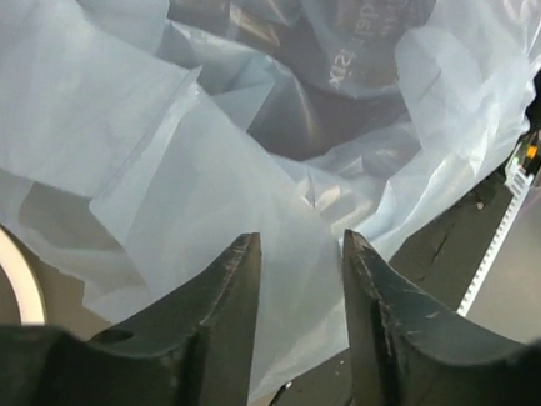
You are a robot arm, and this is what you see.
need distance the spot at pixel (38,116) to the spot at pixel (255,189)
I need it in m. Just the number. 0.078
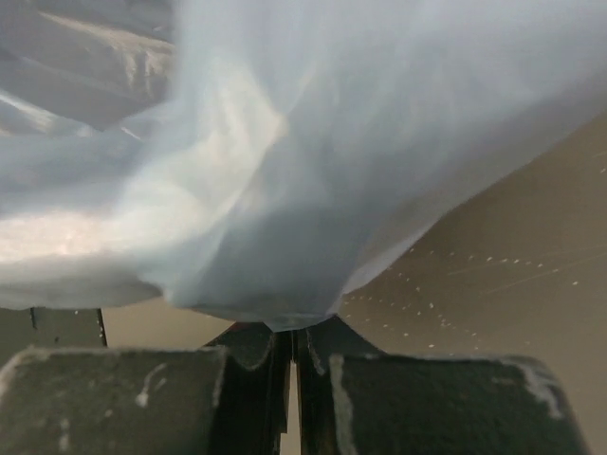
need distance the spot at pixel (600,336) to the spot at pixel (536,326)
I need it in m. Just the number. 0.045
